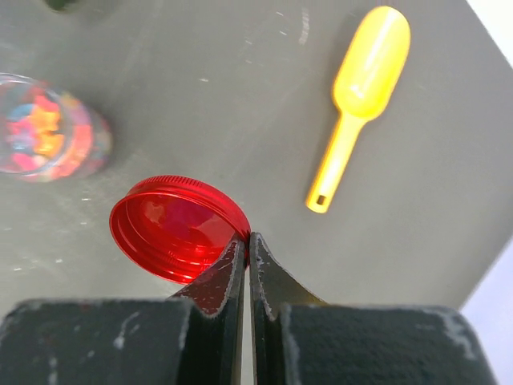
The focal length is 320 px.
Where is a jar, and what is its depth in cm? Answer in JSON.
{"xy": [54, 138], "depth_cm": 20.3}
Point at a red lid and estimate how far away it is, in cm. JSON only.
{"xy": [173, 224], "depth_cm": 15.9}
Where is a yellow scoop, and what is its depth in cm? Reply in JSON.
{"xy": [373, 64], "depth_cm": 32.5}
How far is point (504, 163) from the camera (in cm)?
45.0
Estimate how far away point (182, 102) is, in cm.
33.3
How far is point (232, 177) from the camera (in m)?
0.353
